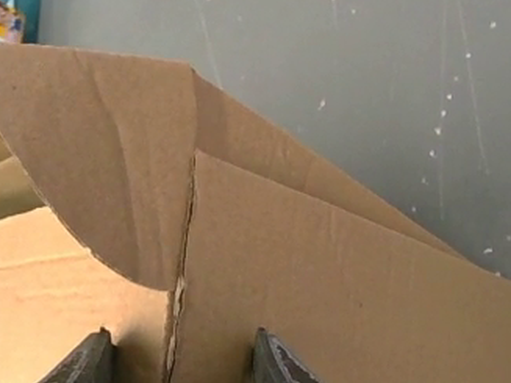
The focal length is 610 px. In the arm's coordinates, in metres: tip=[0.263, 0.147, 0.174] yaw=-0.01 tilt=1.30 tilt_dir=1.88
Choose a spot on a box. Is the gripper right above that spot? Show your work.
Box: at (71, 191)
Going straight down, the gripper lands at: (186, 346)
Error right in the picture ≈ 0.006 m (measured in the arm's xy plane; from this camera angle, the point appears left of the landing spot)
Error up in the picture ≈ 0.028 m
Picture right, in the arm's axes = (cos(yaw), sin(yaw)) = (cos(-0.01), sin(-0.01)) = (1.000, -0.010)
Picture up, in the arm's axes = (-sin(yaw), cos(yaw)) = (0.010, 1.000)
Move = error right × picture right + error up × picture up = 0.006 × (1.000, -0.010) + 0.028 × (0.010, 1.000) = (0.006, 0.028) m
Goal = tip + move = (0.263, 0.147) + (0.006, 0.028) = (0.269, 0.175) m
Distance to move = √(0.006² + 0.028²) = 0.029 m
Lined up (within 0.02 m)? 0.029 ≥ 0.02, so no
